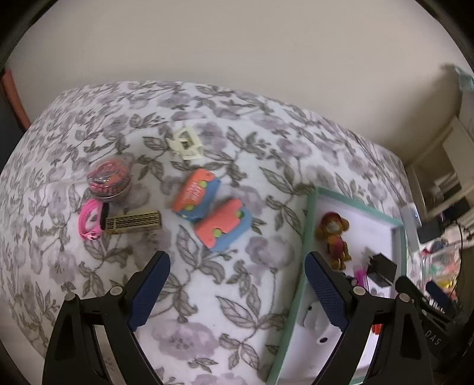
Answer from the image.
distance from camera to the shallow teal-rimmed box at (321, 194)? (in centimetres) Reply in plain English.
The shallow teal-rimmed box at (321, 194) lies at roughly 25.6 cm from the camera.
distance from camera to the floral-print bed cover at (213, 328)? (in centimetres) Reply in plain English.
The floral-print bed cover at (213, 328) lies at roughly 17.7 cm from the camera.
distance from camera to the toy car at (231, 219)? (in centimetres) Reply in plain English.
The toy car at (231, 219) lies at roughly 21.8 cm from the camera.
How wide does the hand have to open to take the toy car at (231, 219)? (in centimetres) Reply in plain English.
A gripper closing on the toy car at (231, 219) needs an opening of about 4.1 cm.
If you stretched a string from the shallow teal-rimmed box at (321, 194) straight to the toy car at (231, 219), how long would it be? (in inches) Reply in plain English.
The distance of the shallow teal-rimmed box at (321, 194) from the toy car at (231, 219) is about 5.7 in.
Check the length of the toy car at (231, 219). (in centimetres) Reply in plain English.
Tip to tip, the toy car at (231, 219) measures about 6.8 cm.
